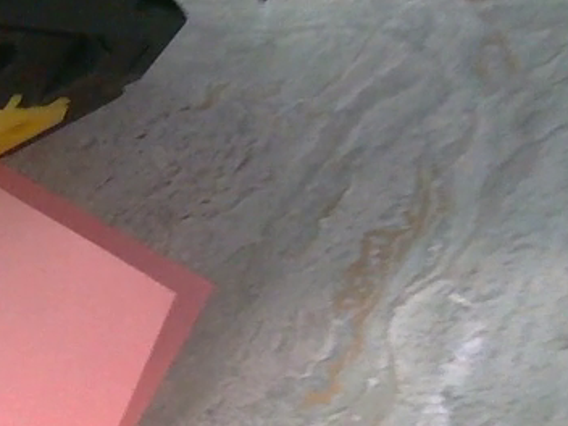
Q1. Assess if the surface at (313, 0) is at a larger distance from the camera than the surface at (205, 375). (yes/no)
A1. Yes

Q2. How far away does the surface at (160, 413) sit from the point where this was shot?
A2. 15.7 cm

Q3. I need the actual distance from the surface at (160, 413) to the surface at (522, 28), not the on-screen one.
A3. 16.1 cm

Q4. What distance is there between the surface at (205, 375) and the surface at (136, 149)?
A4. 6.6 cm

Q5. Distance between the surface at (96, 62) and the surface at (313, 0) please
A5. 11.3 cm

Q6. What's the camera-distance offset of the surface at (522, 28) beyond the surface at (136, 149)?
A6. 3.5 cm

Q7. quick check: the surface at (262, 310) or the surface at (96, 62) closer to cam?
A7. The surface at (96, 62)

